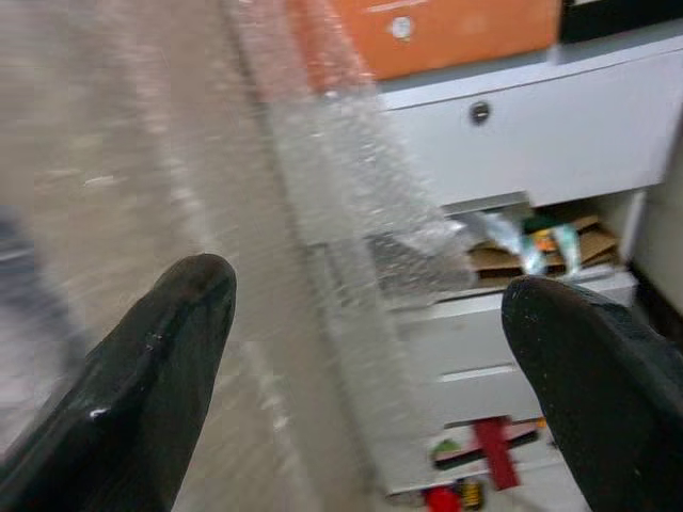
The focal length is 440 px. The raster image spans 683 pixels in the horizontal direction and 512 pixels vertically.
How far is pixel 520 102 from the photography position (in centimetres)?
41.4

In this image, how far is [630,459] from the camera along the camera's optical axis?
0.063 meters

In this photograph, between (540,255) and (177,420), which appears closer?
(177,420)

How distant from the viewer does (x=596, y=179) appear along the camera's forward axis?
0.470 metres

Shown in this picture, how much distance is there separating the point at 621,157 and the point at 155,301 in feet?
1.688

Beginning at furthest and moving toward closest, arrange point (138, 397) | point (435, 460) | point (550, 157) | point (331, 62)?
point (435, 460)
point (550, 157)
point (331, 62)
point (138, 397)

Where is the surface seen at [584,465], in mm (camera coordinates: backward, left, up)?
(-74, -41, -36)

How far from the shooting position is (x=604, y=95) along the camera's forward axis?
1.359ft

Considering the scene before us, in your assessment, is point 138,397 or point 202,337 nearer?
point 138,397

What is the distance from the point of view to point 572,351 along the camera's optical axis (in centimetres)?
7.7

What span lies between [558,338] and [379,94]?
13.47 inches

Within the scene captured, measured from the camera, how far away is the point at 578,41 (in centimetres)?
38.3

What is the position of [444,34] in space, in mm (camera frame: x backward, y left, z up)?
(-367, -86, 190)

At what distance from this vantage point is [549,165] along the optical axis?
456 mm

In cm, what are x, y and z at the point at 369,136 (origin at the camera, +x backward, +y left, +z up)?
(-39.7, -2.4, 11.0)

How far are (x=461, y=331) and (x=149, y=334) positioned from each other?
554 millimetres

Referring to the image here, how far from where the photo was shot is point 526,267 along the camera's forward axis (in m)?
0.527

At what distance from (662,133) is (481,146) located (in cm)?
18.9

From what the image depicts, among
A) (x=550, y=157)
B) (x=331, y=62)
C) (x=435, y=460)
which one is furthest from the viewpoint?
(x=435, y=460)

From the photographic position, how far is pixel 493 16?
1.191 feet

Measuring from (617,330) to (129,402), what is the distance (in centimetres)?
7.3

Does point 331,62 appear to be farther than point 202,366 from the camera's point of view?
Yes

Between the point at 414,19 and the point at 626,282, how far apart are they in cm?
43.1
